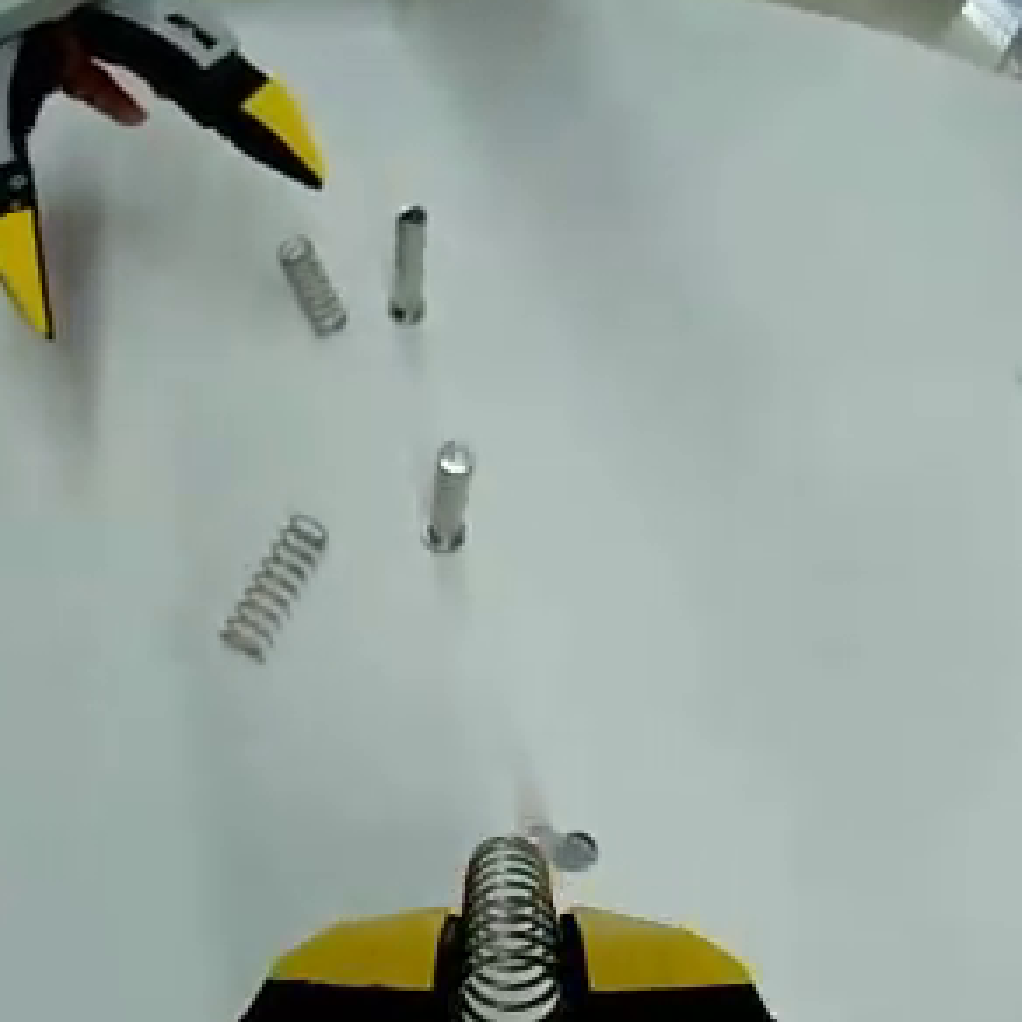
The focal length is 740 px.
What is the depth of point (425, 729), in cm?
24.4
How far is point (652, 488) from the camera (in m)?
0.285
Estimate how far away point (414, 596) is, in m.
0.259
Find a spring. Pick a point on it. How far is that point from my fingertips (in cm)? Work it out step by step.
Where the fingertips would meet: pixel (504, 937), depth ≈ 12.5 cm
Spring: pixel (257, 621), depth ≈ 24.9 cm
Ahead = object depth - fingertip depth = 24.9 - 12.5 = 12.4 cm
Right of the fingertips ≈ -8.2 cm
Down from the fingertips ≈ -5.4 cm
Distance = √(ahead² + right² + down²) = √(12.4² + (-8.2)² + (-5.4)²) = 15.8 cm
